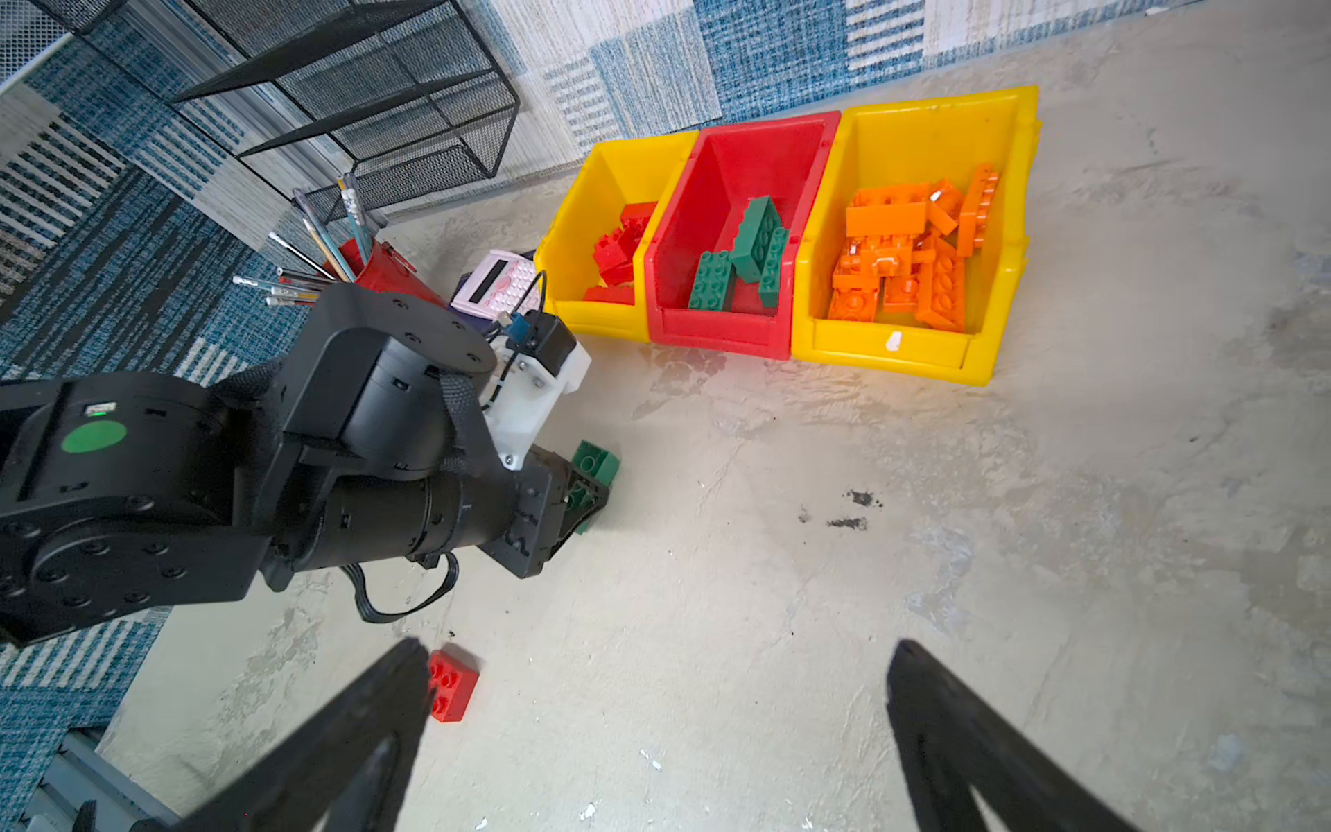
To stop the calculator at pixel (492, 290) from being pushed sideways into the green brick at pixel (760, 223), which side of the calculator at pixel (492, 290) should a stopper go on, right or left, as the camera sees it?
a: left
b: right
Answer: b
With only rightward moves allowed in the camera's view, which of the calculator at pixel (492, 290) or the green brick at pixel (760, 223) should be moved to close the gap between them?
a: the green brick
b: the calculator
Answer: b
